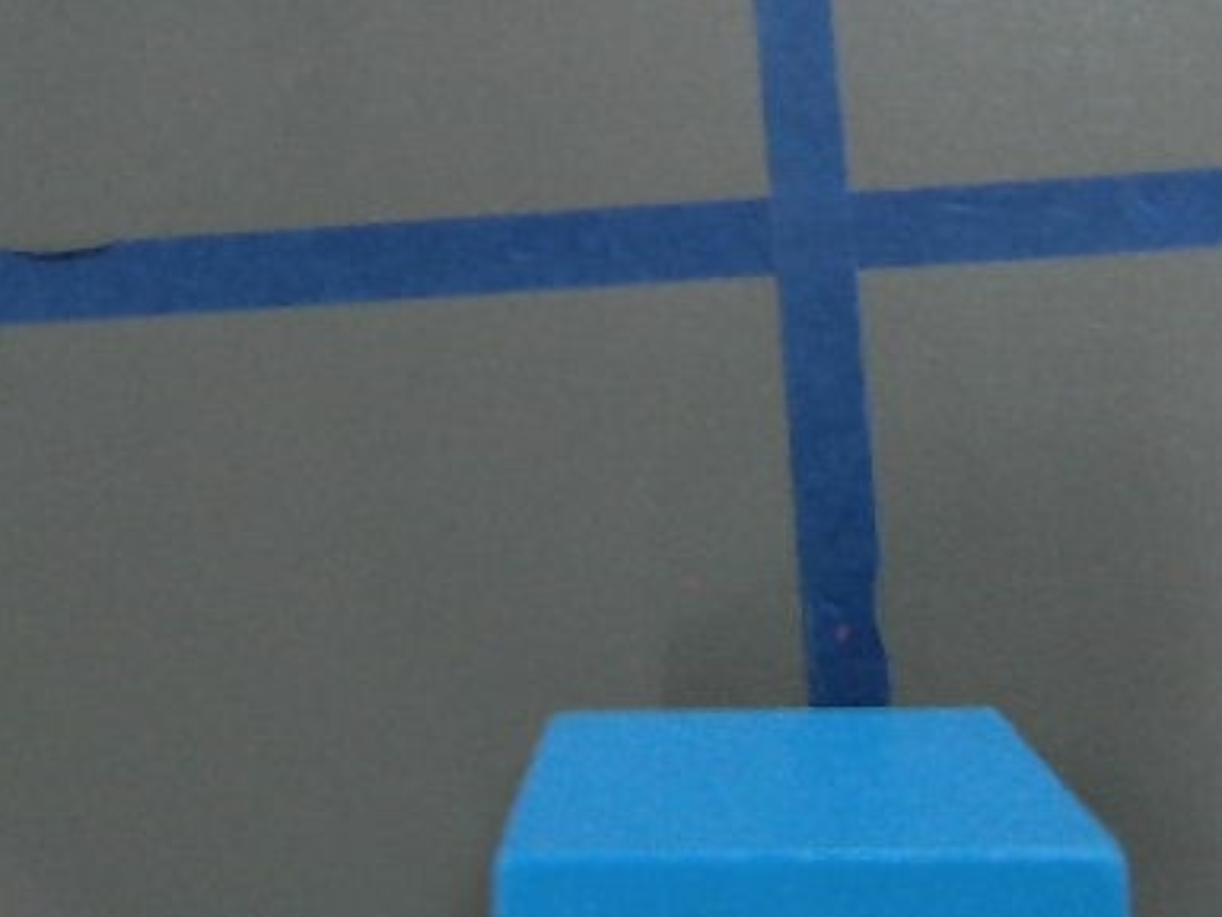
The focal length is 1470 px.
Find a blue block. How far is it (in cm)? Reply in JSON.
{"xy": [822, 858], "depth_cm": 11.3}
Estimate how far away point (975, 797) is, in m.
0.12
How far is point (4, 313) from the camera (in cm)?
18.7
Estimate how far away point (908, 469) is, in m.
0.18
